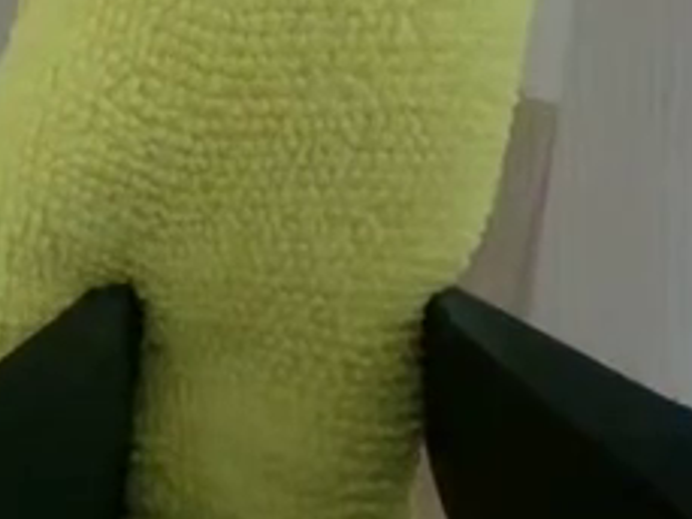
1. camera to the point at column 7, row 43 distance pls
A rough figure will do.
About 94 millimeters
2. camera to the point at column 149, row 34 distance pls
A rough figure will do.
About 89 millimeters
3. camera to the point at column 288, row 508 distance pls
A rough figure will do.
About 96 millimeters
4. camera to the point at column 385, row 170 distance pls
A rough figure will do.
About 95 millimeters
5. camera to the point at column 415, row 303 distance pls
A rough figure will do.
About 98 millimeters
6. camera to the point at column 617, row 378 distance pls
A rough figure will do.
About 86 millimeters
